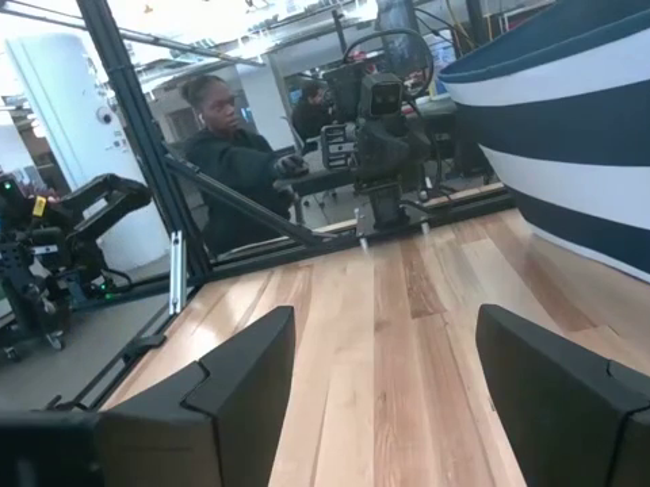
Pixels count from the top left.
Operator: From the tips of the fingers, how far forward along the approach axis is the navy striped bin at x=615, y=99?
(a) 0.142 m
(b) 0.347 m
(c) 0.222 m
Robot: c
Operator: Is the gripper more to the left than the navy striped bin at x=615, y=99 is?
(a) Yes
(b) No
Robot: a
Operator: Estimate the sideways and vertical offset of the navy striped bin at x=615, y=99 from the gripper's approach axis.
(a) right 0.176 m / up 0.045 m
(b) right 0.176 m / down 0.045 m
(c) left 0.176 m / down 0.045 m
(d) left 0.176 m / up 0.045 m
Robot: a
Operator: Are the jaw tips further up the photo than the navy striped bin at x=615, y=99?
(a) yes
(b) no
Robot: b
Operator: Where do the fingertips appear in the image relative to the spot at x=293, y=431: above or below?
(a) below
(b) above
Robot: b
